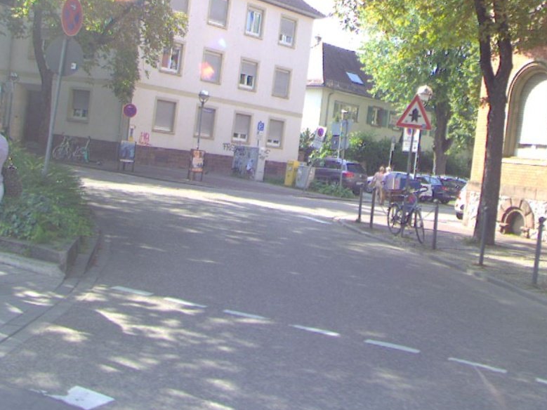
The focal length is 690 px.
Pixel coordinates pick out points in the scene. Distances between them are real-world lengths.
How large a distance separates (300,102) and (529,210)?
85.7ft

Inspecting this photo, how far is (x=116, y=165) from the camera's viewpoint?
1306 inches

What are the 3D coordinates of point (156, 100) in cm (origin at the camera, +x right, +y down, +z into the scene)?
(-609, -525, 3611)

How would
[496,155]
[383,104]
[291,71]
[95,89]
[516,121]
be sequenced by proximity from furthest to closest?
[383,104] → [291,71] → [95,89] → [516,121] → [496,155]

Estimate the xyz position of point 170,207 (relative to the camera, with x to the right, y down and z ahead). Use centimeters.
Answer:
(-245, 4, 1655)

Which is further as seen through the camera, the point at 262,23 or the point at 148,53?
the point at 262,23

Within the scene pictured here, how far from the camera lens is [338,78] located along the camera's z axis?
52.8 m

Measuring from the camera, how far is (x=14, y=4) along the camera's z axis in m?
5.76

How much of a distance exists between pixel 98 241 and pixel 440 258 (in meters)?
6.30

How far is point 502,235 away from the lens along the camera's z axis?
18959mm

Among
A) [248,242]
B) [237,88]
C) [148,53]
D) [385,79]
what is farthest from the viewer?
[385,79]

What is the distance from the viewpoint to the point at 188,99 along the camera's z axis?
3746 centimetres

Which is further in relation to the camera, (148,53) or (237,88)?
(237,88)

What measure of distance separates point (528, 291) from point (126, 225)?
267 inches

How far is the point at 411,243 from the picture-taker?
14.6 m

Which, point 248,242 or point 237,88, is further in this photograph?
point 237,88

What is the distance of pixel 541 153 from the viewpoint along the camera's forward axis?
18644mm

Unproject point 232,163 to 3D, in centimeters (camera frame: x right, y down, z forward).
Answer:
(-238, -233, 4008)

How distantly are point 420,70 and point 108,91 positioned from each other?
63.4ft

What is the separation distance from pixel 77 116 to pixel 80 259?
3038cm

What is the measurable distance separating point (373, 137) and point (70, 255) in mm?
48534

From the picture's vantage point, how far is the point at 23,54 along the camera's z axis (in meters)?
38.0

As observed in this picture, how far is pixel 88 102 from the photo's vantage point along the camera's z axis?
36530 millimetres
